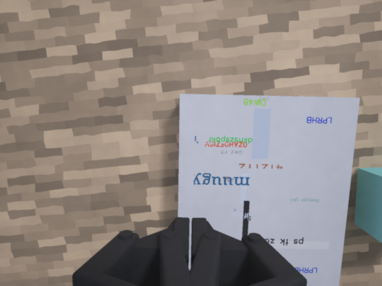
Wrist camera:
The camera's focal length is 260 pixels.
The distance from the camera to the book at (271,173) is 219 millimeters.
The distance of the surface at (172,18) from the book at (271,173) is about 163 millimeters.
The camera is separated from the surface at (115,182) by 252 millimeters.
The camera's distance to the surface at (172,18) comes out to 231 millimeters.
